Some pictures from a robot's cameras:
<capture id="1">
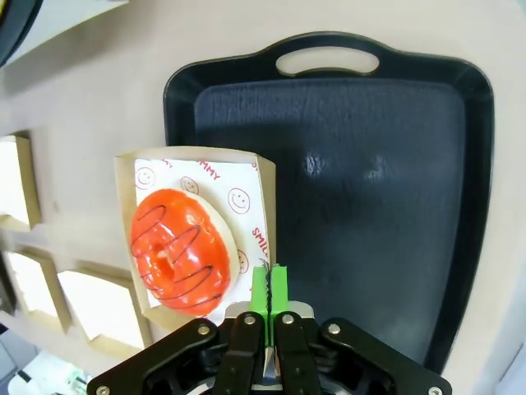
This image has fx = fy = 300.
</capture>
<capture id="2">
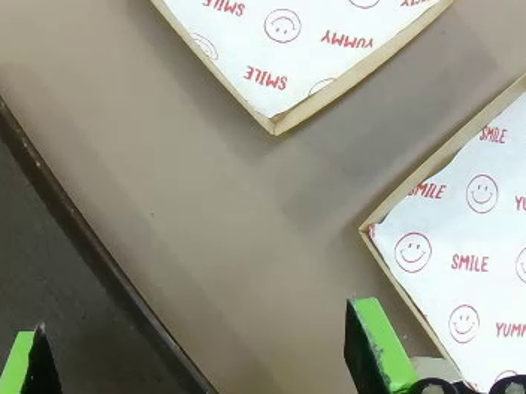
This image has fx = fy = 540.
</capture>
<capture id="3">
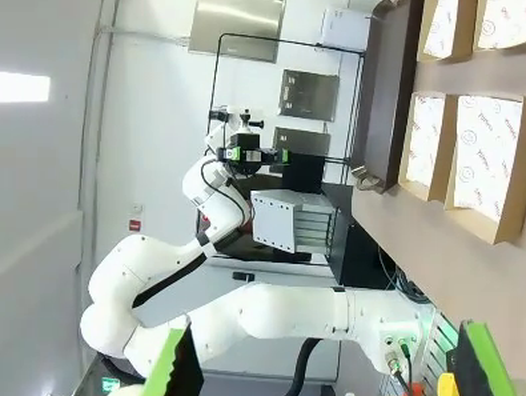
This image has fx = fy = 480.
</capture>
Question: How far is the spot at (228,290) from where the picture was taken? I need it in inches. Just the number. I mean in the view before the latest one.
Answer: 9.6

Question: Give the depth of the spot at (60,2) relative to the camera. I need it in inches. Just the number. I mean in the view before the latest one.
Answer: 10.0

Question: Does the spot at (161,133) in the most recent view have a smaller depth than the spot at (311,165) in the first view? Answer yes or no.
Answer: no

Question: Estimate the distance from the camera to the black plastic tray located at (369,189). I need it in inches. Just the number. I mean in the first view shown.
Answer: 9.9

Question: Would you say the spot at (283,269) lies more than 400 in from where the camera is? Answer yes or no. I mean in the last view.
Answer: no

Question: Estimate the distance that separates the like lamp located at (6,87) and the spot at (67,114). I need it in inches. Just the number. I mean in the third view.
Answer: 40.2

